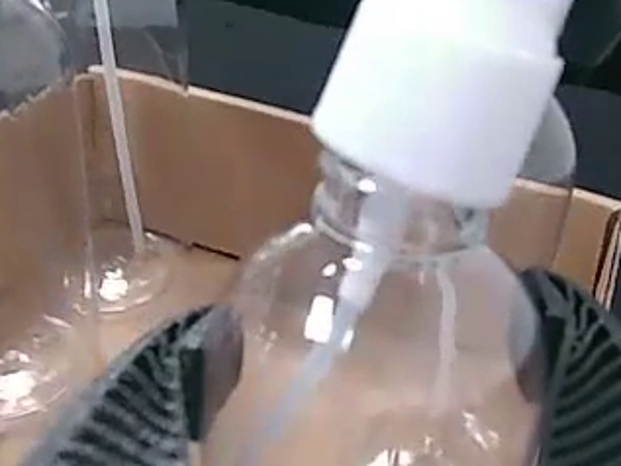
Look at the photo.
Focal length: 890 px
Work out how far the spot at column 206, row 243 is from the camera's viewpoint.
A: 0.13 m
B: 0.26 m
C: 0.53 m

B: 0.26 m

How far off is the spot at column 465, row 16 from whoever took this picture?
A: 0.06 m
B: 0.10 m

B: 0.10 m

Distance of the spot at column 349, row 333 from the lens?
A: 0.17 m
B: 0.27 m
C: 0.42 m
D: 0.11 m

D: 0.11 m

